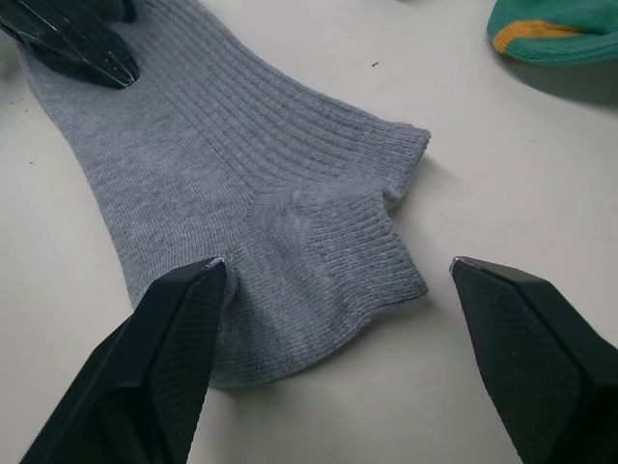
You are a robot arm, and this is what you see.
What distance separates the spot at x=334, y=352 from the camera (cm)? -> ~10.1 cm.
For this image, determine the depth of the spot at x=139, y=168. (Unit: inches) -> ~5.3 in.
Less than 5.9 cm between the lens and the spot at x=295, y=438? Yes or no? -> No.
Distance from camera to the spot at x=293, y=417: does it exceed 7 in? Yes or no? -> No.
